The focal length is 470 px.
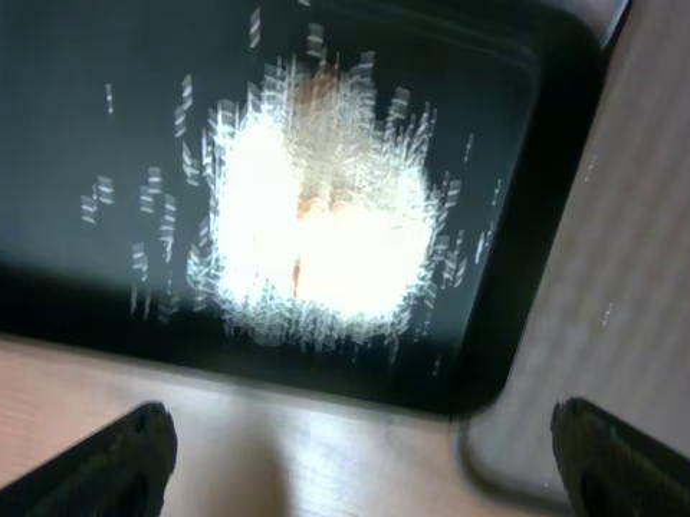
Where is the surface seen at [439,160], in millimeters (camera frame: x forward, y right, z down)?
(226, 46, -48)

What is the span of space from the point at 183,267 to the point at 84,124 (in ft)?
0.258

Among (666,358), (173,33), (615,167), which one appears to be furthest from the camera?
(666,358)

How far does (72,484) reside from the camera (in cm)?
6.8

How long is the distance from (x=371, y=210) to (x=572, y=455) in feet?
0.507

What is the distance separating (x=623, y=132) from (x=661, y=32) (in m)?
0.049

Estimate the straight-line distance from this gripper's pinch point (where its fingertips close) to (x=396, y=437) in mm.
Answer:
180

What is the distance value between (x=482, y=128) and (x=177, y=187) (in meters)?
0.148

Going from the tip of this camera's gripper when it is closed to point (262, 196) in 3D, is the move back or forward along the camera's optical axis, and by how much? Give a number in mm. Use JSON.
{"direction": "forward", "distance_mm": 128}

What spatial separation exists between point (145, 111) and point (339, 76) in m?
0.090

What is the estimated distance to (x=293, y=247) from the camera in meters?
0.228

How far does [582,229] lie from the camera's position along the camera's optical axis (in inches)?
9.30

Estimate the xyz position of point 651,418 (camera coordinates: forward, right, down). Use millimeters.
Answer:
(261, 177, 92)

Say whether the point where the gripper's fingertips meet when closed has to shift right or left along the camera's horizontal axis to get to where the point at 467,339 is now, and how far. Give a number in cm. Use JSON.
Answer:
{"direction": "right", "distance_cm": 6.3}

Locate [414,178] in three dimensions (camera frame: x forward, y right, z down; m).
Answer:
(0.225, 0.034, -0.039)

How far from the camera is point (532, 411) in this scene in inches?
10.09

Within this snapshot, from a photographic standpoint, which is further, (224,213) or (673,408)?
(673,408)

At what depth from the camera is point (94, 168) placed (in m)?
0.220

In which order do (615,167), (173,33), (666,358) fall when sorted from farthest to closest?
1. (666,358)
2. (615,167)
3. (173,33)

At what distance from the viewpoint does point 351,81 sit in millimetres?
216

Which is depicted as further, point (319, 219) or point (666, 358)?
point (666, 358)

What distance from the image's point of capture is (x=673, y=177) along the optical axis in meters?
0.233

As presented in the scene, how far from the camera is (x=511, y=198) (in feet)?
0.754

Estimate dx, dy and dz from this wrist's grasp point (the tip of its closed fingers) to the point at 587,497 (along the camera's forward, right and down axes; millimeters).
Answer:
(-17, 39, 7)

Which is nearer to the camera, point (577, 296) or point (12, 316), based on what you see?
point (12, 316)

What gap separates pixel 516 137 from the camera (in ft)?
0.739
